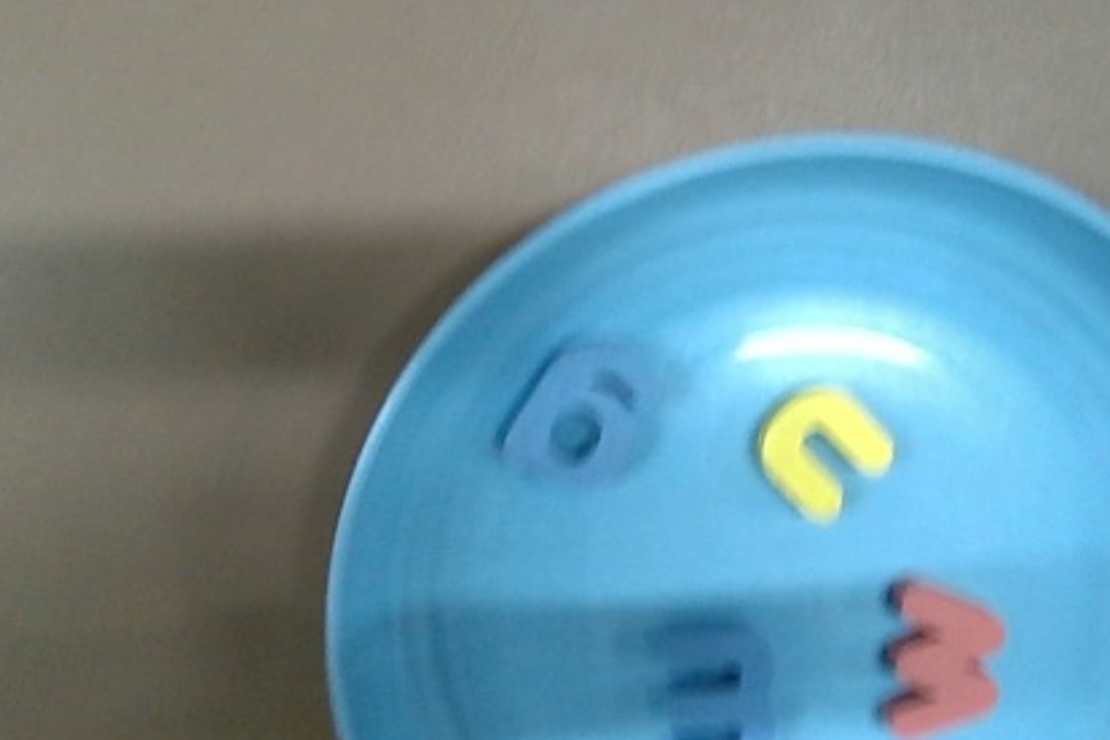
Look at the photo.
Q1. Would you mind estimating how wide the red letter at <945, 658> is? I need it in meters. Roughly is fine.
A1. 0.02 metres

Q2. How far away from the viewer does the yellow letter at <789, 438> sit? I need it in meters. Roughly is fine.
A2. 0.21 metres

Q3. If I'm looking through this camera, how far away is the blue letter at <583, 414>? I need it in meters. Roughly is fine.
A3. 0.22 metres

